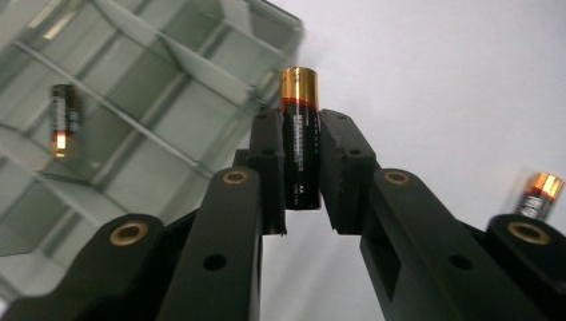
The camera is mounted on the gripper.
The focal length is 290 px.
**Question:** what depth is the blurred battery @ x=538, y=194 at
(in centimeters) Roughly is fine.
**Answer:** About 17 centimeters

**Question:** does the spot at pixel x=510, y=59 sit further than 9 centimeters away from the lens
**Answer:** Yes

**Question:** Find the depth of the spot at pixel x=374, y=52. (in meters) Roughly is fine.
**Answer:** About 0.20 meters

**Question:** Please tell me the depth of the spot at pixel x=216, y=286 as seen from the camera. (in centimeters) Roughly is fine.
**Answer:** About 5 centimeters

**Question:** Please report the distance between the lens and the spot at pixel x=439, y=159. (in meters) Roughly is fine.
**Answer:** About 0.18 meters

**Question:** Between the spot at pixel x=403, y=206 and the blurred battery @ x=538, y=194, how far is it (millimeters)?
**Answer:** About 156 millimeters

